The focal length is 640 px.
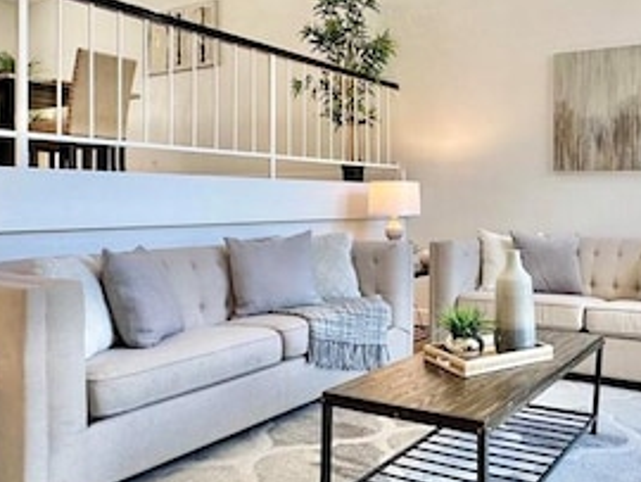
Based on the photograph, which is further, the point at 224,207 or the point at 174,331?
the point at 224,207

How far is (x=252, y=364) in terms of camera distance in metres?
2.91

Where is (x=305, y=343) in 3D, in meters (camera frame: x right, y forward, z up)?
(-0.03, 3.17, -0.48)

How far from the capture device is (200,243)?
152 inches

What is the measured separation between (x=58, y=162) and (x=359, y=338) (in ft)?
10.7

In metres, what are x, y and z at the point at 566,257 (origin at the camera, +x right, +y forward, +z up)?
(1.56, 3.80, -0.11)

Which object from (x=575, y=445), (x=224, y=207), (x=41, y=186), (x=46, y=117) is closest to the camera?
(x=575, y=445)

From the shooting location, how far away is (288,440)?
2.92m

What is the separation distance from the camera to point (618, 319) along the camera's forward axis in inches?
128

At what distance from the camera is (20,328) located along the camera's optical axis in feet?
7.41

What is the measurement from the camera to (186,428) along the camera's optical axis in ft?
8.81

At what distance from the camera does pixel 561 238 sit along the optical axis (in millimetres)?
3902

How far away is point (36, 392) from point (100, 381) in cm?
21

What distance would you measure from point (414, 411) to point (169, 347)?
1.21 m

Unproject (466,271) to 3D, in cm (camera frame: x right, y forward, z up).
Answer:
(97, 410, -21)

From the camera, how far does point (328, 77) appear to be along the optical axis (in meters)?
5.53

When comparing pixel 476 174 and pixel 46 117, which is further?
pixel 46 117

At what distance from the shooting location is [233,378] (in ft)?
9.38

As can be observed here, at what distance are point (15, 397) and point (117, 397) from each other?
30 cm

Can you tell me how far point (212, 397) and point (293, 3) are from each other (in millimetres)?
4605

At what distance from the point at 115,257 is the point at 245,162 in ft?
14.1

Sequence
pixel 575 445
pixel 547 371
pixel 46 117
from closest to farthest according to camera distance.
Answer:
pixel 547 371
pixel 575 445
pixel 46 117

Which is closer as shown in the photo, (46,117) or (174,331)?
(174,331)
